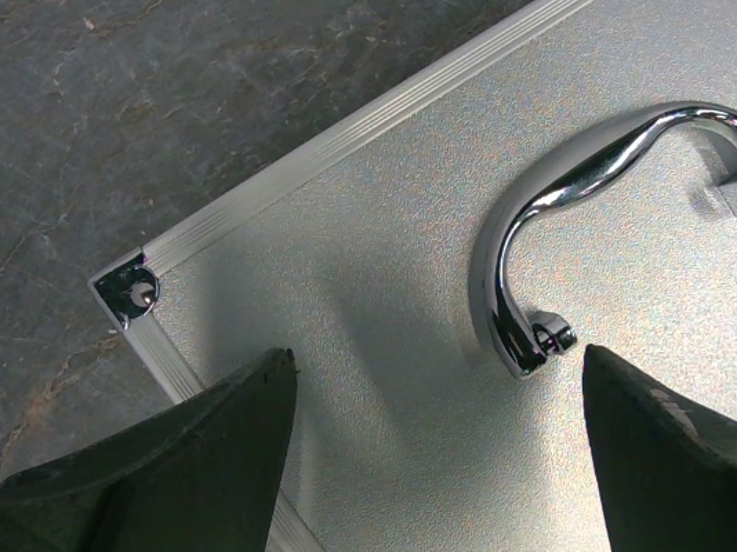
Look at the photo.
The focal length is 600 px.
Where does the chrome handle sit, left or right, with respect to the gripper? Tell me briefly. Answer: Confirmed: right.
